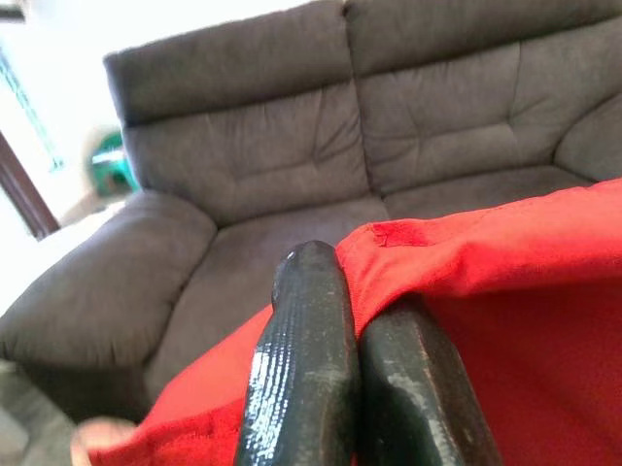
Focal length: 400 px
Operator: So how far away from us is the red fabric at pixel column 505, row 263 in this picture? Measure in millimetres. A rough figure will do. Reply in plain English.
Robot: Approximately 65 mm.
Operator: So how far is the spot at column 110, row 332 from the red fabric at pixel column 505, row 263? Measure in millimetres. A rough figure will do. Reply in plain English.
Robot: Best guess: 717 mm.
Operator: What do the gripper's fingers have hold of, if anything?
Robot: The black fingers are pinching a piece of red fabric.
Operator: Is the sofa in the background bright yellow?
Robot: No, the sofa is a dark greyish brown.
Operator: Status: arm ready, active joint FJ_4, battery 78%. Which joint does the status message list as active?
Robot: FJ_4
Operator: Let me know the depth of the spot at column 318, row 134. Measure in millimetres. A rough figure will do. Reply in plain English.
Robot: 1014 mm or so.
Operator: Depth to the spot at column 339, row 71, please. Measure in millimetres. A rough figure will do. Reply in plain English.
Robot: The spot at column 339, row 71 sits about 990 mm away.
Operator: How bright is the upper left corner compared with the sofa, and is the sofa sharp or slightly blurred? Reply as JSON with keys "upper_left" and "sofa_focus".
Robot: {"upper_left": "much brighter", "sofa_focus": "slightly blurred"}
